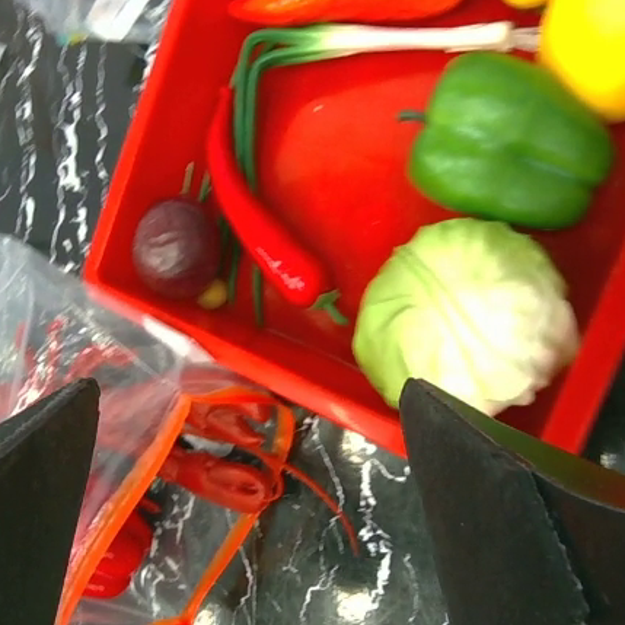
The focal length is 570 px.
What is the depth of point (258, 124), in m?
0.395
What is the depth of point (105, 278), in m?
0.364
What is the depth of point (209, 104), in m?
0.386
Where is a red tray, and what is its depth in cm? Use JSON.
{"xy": [334, 146], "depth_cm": 36.9}
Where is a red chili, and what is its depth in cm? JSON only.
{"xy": [296, 273], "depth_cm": 33.8}
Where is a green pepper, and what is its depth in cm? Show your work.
Pixel: (509, 149)
Opposite edges: (436, 87), (579, 218)
Apparent size = sqrt((579 - 436)^2 + (218 - 87)^2) = 194 px
Actual size: about 8.9 cm
Depth = focal length * actual size / apparent size = 570 * 8.9 / 194 = 26.1 cm
